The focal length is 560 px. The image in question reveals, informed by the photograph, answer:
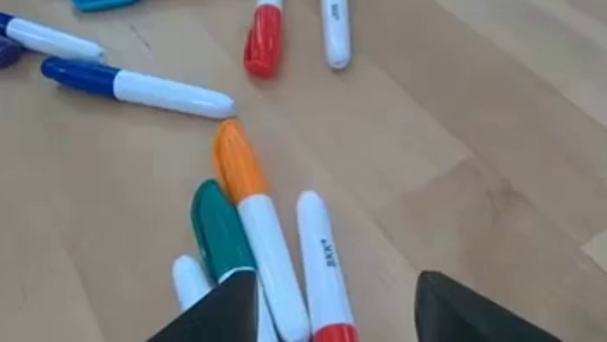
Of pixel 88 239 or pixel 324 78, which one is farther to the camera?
pixel 324 78

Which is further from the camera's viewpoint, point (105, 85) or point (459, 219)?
point (105, 85)

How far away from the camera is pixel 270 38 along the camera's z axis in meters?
0.240

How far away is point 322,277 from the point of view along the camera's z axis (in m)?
0.165

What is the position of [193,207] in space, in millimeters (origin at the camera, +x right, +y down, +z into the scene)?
(-38, 12, 189)

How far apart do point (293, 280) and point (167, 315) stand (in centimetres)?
4.1

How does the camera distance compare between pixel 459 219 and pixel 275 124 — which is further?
pixel 275 124

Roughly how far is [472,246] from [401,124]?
2.27 inches

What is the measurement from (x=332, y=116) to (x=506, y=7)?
101 millimetres

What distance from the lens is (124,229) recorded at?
0.632ft

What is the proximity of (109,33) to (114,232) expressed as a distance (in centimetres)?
11.5

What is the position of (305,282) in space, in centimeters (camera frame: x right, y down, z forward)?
(0.0, 3.4, 16.8)

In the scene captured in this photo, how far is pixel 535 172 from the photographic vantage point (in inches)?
7.78

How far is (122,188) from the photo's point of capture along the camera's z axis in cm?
20.4

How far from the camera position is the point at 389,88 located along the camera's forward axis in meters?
0.229

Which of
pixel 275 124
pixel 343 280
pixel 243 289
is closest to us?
pixel 243 289

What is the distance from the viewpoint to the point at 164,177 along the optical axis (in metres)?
0.206

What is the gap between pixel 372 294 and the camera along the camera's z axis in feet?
0.563

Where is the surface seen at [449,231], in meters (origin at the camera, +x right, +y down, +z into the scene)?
(0.048, 0.020, 0.185)

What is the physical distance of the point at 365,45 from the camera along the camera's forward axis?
9.71 inches

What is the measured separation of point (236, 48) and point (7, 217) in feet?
0.385

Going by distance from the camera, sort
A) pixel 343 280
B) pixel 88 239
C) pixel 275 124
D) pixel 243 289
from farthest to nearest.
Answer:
pixel 275 124
pixel 88 239
pixel 343 280
pixel 243 289

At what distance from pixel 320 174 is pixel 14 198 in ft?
0.375
